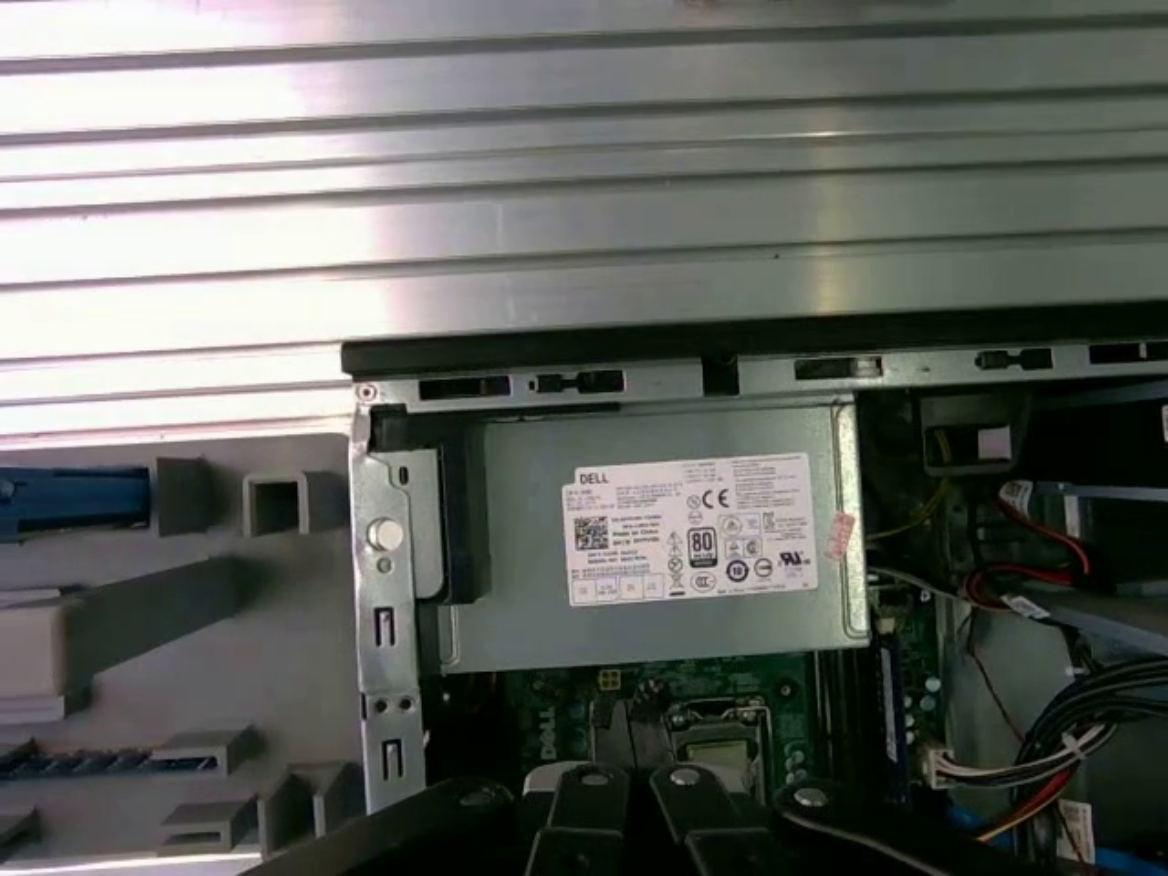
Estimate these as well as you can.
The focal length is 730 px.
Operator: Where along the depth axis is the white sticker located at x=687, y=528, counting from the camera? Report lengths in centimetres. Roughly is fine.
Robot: approximately 22cm
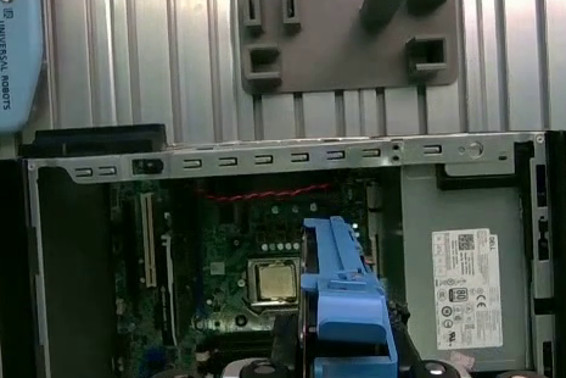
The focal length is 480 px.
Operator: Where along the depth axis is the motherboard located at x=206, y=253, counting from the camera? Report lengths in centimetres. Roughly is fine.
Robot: approximately 45cm
